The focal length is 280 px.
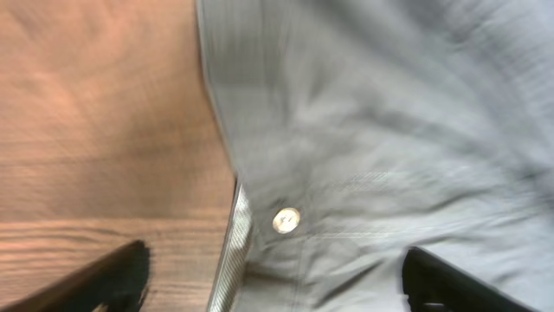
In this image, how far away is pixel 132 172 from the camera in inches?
7.02

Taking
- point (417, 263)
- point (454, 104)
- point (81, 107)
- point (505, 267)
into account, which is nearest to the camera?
point (417, 263)

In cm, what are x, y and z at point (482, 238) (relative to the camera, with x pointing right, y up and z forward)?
(15.1, -6.0, 20.6)

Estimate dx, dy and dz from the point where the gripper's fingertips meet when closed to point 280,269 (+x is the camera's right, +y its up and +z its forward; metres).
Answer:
(0.002, -0.047, 0.106)

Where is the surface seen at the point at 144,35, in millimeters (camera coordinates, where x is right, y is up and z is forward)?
(-77, 71, 162)

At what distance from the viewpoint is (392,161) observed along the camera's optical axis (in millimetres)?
192

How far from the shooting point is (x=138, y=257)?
3.40 inches

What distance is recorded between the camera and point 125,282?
79mm

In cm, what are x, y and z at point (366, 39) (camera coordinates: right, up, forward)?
(5.5, 7.3, 17.4)

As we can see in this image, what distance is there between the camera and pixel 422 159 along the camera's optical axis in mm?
194

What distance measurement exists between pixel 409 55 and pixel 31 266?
11.15 inches

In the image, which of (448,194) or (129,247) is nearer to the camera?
(129,247)

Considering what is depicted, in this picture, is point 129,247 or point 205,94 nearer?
point 129,247

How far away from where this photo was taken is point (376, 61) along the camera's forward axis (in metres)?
0.178

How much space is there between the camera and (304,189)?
0.191 m

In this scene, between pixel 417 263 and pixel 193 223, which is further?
pixel 193 223

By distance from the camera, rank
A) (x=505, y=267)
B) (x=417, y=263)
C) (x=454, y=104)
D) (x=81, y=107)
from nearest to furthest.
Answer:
(x=417, y=263) → (x=81, y=107) → (x=454, y=104) → (x=505, y=267)

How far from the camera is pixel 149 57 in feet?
0.542

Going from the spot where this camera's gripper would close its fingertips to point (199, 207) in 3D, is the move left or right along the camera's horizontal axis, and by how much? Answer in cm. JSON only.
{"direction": "left", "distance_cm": 5.1}

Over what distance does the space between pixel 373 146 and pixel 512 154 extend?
4.14 inches

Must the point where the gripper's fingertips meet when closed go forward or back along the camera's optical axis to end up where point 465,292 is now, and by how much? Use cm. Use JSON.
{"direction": "back", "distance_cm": 3.1}

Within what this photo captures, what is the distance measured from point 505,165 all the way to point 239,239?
0.198 meters

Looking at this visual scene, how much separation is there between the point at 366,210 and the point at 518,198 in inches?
4.51

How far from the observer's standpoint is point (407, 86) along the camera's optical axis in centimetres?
18.2

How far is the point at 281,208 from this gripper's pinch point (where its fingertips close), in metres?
0.097

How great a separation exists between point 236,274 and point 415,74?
0.182 metres

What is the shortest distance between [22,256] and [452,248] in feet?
0.974
